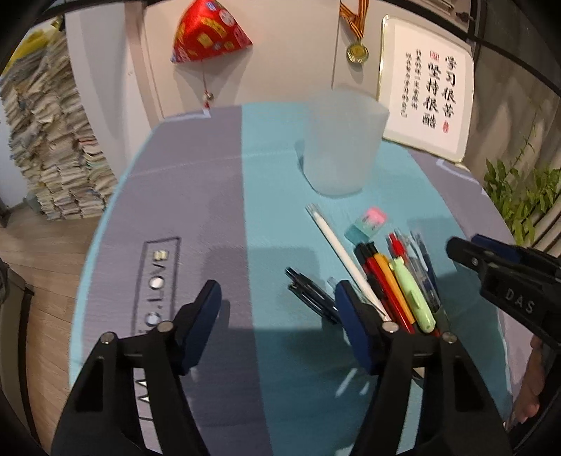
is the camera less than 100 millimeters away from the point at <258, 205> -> No
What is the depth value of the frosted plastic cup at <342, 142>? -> Close to 166 millimeters.
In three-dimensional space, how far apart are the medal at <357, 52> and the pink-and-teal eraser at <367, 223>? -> Around 547 millimeters, point to point.
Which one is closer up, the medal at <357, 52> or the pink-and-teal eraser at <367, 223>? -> The pink-and-teal eraser is nearer the lens.
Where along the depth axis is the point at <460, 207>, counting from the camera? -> Somewhere near 219 millimeters.
